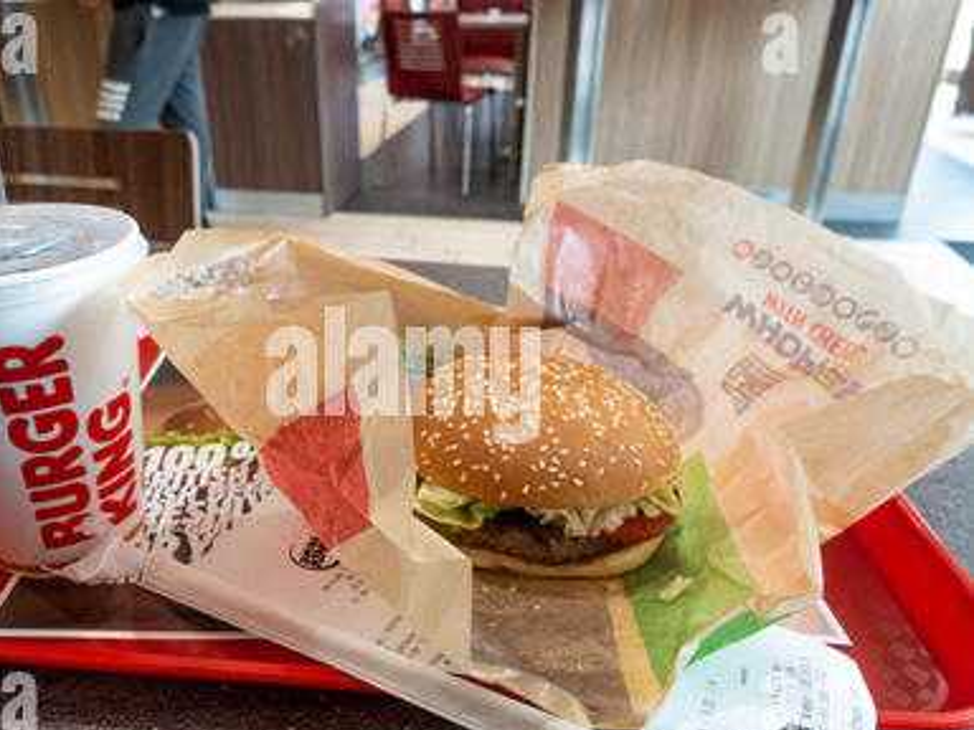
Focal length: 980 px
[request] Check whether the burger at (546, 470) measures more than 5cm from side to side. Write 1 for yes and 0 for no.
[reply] 1
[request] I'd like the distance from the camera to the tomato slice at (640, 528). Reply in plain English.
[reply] It's roughly 37.7cm from the lens.
